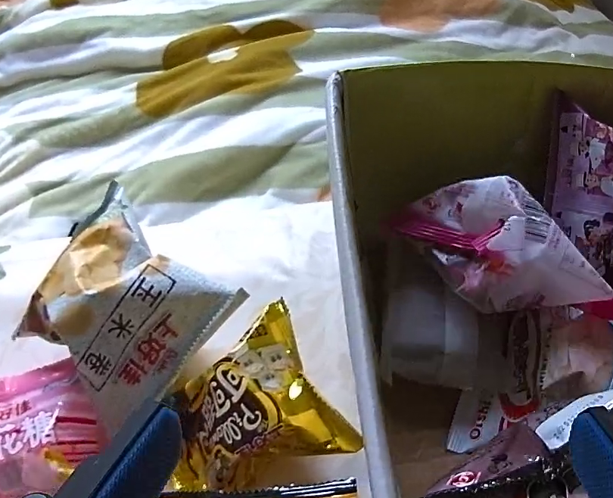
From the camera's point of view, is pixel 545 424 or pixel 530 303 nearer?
pixel 545 424

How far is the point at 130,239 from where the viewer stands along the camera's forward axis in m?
0.259

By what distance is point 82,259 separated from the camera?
0.789 ft

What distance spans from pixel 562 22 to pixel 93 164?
35.92 inches

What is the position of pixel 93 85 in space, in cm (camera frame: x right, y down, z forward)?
(-38.0, -28.4, 72.3)

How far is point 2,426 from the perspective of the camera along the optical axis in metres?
0.202

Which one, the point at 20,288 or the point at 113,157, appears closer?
the point at 20,288

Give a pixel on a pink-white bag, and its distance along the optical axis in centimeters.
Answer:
(492, 245), 20.7 centimeters

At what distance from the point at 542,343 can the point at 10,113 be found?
886 mm

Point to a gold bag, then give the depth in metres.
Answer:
[257, 404], 0.209 metres

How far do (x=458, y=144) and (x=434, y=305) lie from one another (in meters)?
0.100

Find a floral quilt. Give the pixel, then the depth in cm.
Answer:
[151,41], 74.5 cm

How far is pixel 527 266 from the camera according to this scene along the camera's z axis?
20.2cm

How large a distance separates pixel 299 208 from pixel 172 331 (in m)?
0.143

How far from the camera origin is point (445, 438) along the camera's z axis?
0.806ft

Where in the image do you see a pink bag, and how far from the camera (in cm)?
(7, 442), 19.4 cm

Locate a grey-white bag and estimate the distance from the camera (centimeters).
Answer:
(136, 313), 23.9 centimeters

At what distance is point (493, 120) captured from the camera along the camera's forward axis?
0.850ft

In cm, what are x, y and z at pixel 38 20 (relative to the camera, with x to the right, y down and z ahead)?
(-58.1, -47.8, 77.9)

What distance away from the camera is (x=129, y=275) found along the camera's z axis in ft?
0.785

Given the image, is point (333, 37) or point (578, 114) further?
point (333, 37)

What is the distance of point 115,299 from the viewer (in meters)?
0.232

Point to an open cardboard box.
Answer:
(371,389)
